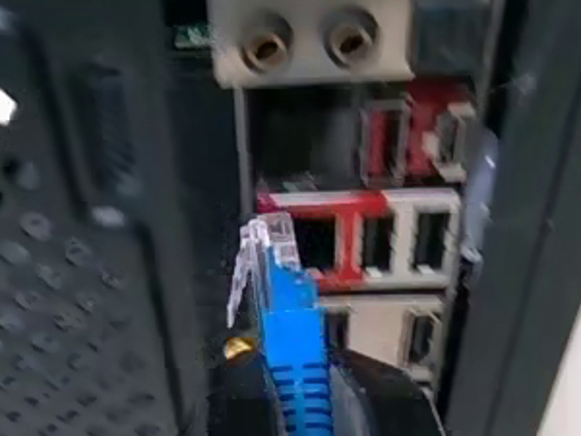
Give the depth of the surface at <196, 163> relative to the camera. In metres, please. Reply in plain English. Around 0.119 metres.
Camera-to-small squarish port seen at <312, 243> range? In metres, please. Reply in plain English. Somewhere near 0.127 metres.
What distance separates the surface at <332, 349> from the camera? In metres, please. Reply in plain English. About 0.094 metres from the camera.
